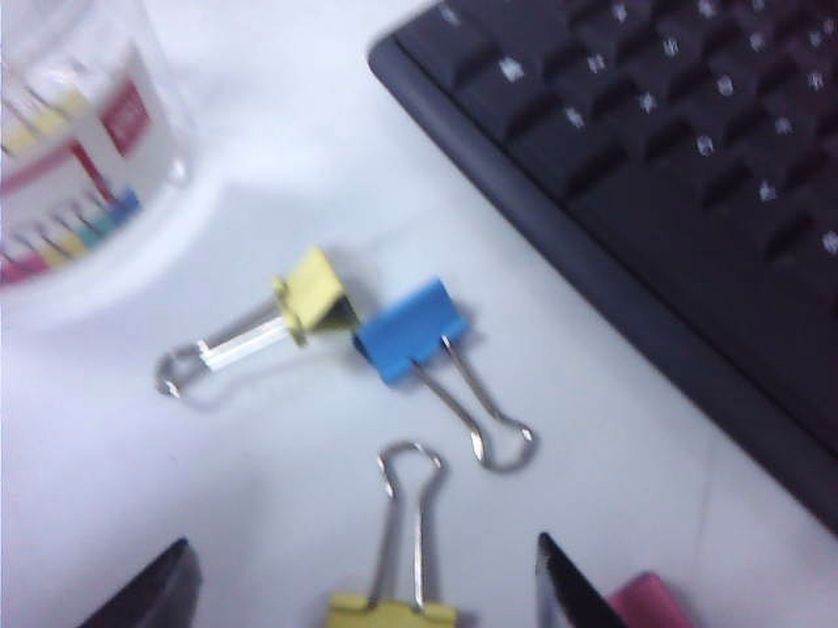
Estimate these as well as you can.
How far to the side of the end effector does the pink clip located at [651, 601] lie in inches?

Right by 2.1 inches

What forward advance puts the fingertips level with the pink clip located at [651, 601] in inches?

0.3 inches

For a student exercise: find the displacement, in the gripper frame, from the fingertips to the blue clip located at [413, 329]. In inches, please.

Right by 0.2 inches, up by 0.1 inches, forward by 2.3 inches

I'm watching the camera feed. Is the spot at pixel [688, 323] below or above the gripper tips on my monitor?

Above

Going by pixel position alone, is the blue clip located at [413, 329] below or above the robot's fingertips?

Above

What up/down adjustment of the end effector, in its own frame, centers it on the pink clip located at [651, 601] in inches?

Down by 1.1 inches

